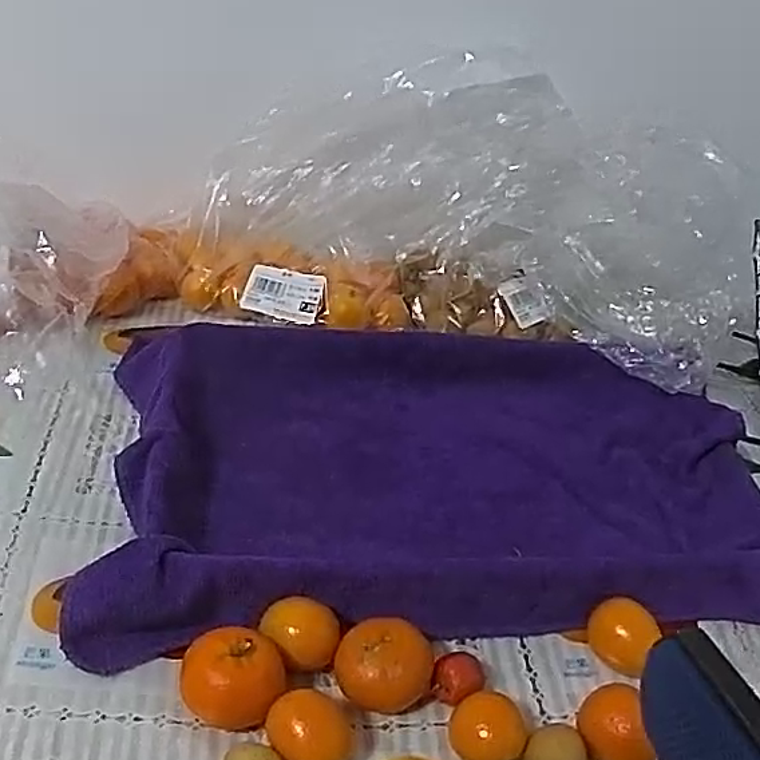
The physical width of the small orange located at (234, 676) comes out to 39 mm.
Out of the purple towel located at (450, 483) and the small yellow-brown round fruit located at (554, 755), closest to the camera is the small yellow-brown round fruit.
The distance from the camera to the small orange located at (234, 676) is 304 mm.
